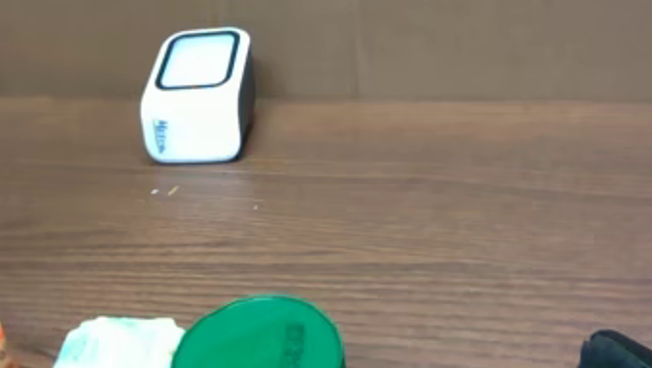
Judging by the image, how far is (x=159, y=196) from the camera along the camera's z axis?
51.3cm

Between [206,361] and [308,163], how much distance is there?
31.4 centimetres

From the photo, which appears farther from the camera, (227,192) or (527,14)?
(527,14)

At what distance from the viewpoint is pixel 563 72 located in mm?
586

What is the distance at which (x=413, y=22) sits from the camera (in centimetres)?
59.8

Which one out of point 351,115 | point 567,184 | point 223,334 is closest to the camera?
point 223,334

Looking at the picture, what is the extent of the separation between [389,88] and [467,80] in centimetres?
7.6

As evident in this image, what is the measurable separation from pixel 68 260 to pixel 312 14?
333 millimetres

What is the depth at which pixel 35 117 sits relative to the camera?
70.0 centimetres

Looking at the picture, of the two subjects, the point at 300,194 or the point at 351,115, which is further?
the point at 351,115

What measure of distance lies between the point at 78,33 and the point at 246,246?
0.423 m

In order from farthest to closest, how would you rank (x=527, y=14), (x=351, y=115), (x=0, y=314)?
(x=351, y=115)
(x=527, y=14)
(x=0, y=314)

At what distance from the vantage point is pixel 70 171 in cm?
57.1

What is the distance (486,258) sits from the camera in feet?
1.350

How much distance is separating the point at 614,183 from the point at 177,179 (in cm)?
34.4

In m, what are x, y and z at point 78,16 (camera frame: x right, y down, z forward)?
(-0.290, -0.195, 0.700)

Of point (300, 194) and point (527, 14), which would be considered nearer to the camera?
point (300, 194)

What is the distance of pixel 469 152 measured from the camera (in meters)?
0.532

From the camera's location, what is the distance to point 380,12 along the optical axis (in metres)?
0.601

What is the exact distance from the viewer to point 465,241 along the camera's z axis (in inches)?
16.90

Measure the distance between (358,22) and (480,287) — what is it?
1.047ft

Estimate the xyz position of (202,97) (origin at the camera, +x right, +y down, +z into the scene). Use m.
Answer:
(-0.108, -0.075, 0.534)

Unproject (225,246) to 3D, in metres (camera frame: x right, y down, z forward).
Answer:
(-0.072, 0.044, 0.445)
